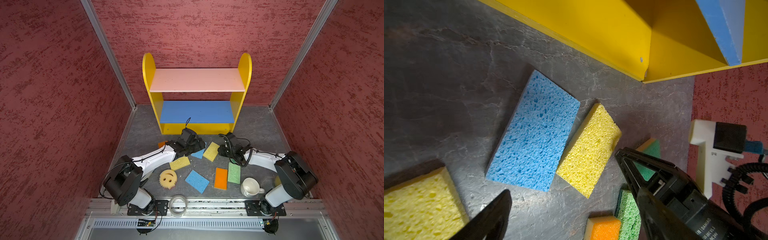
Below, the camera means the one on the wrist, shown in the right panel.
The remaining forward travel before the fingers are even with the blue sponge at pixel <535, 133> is 7.3 cm.
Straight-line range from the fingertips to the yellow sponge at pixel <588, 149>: 11.6 cm.
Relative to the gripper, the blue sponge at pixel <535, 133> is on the left.
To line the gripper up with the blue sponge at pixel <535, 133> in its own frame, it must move 0.2 cm up.
